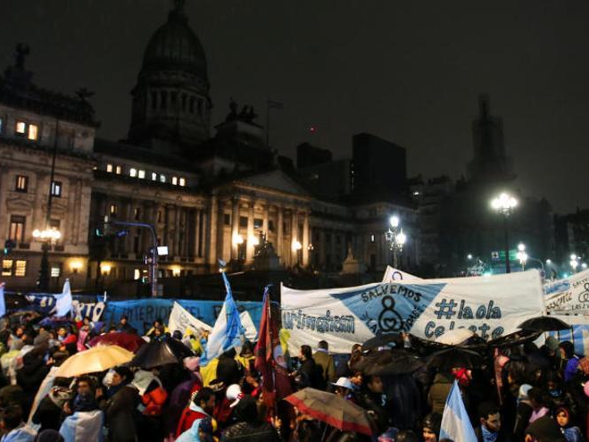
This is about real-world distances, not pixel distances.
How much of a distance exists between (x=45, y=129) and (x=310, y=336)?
4610 cm

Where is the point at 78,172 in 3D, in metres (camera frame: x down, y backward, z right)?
(-5.04, -49.96, -22.63)

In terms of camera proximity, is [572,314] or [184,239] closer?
[572,314]

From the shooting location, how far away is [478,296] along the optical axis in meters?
10.1

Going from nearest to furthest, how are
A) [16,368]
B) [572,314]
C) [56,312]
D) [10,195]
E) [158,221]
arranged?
[16,368]
[572,314]
[56,312]
[10,195]
[158,221]

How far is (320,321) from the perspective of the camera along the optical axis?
12.3 metres

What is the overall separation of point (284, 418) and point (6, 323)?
10874 mm

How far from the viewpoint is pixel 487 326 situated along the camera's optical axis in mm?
9915

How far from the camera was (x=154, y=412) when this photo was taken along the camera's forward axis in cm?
736

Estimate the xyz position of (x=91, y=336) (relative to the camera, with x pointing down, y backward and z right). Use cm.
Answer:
(347, -1438, -611)

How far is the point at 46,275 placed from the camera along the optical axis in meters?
36.9

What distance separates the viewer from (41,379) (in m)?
8.56

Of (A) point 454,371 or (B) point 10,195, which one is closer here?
(A) point 454,371

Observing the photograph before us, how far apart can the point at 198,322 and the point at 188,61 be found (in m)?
71.8

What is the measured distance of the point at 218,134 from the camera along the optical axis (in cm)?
7791

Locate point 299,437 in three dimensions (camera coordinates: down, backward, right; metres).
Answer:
(2.76, -6.05, 0.07)

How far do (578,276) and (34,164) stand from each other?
48.7 metres

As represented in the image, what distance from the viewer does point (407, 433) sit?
17.2ft

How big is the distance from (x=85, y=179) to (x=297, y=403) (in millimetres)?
50118

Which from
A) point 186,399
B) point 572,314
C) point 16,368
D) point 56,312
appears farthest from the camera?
point 56,312

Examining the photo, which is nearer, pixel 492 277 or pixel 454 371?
pixel 454 371

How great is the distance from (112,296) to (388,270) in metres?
34.5

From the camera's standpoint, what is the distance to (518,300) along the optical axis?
32.0 ft
